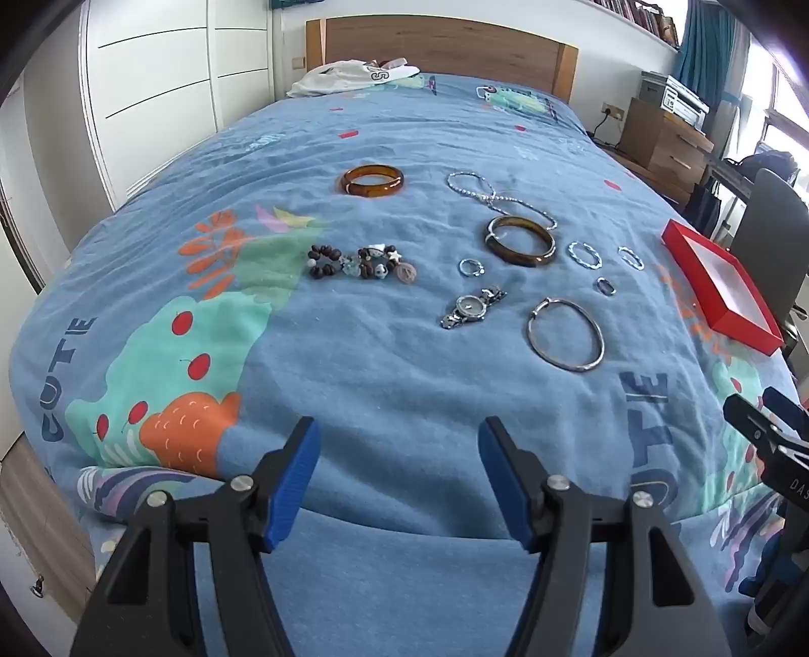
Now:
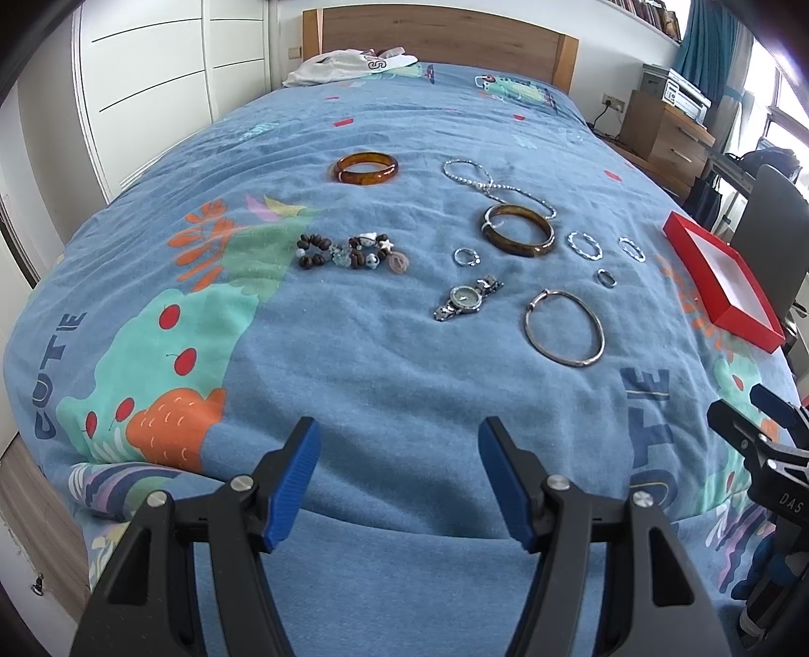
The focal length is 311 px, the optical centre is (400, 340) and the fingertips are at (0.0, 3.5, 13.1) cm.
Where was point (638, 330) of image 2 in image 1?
[637, 337]
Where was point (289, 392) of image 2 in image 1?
[304, 397]
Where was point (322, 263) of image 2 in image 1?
[333, 273]
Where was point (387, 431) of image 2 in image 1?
[399, 433]
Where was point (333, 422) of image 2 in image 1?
[347, 424]
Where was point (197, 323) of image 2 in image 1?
[211, 329]
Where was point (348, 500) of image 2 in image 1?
[362, 502]
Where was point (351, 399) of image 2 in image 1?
[363, 403]
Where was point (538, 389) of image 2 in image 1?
[542, 394]
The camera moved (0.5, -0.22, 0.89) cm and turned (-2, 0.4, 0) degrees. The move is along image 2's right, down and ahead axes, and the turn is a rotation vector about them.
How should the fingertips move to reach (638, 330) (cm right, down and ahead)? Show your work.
In image 1: (637, 337)
Lens distortion: too large to triangulate
Depth by eye: about 20.6 cm
Right of the camera: about 20.0 cm
Down from the camera: about -0.8 cm
Offset = (right, down, depth) - fingertips = (20.0, -0.8, 20.6) - (0.0, 3.5, 13.1) = (20.0, -4.3, 7.5) cm
Is that point where the fingertips would close? no
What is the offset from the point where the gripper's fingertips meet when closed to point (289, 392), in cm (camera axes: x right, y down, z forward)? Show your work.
In image 1: (304, 397)
Lens distortion: too large to triangulate
Depth by eye: about 16.6 cm
Right of the camera: about -6.2 cm
Down from the camera: about 2.9 cm
Offset = (right, down, depth) - fingertips = (-6.2, 2.9, 16.6) - (0.0, 3.5, 13.1) = (-6.2, -0.6, 3.5) cm
Is that point where the fingertips would close? no
